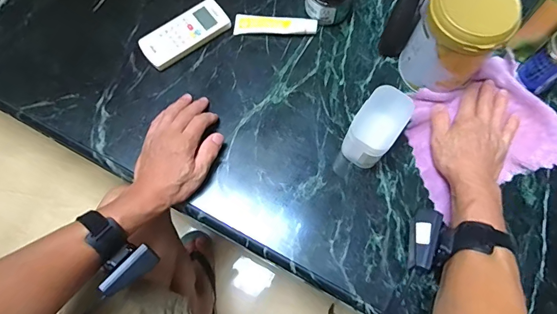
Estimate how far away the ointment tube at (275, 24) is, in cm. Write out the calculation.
Edges: (234, 24), (318, 24)
Real size ≈ 12.7 cm
Apparent size = 318 - 234 = 84 px
Focal length ≈ 390 px
Depth = focal length · real size / apparent size = 390 · 12.7 / 84 = 59.0 cm
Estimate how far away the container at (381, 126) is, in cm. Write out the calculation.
Edges: (401, 91), (351, 162)
Real size ≈ 11.1 cm
Apparent size = √((401 - 351)² + (162 - 91)²) = 87 px
Depth = focal length · real size / apparent size = 390 · 11.1 / 87 = 49.8 cm
